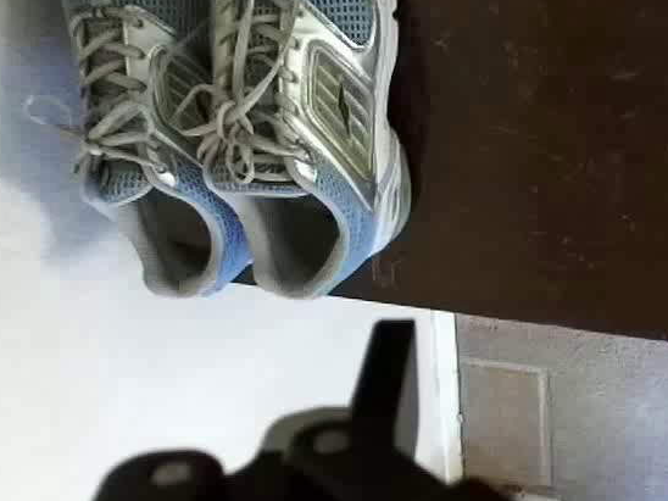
distance camera the spot at (493, 446)
Use a full sentence.
Looking through the camera, the spot at (493, 446) is about 73.0 inches away.
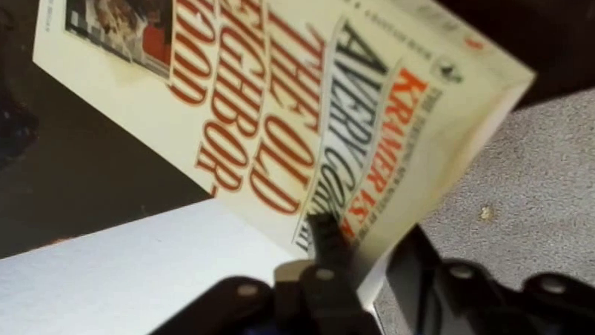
distance camera the spot at (201, 112)
Use a full sentence.
Looking through the camera, the spot at (201, 112) is about 7.3 inches away.
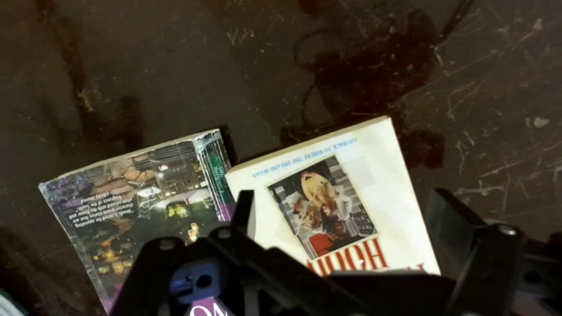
distance camera the spot at (232, 195)
Use a full sentence.
Looking through the camera, the spot at (232, 195) is about 8.3 inches away.
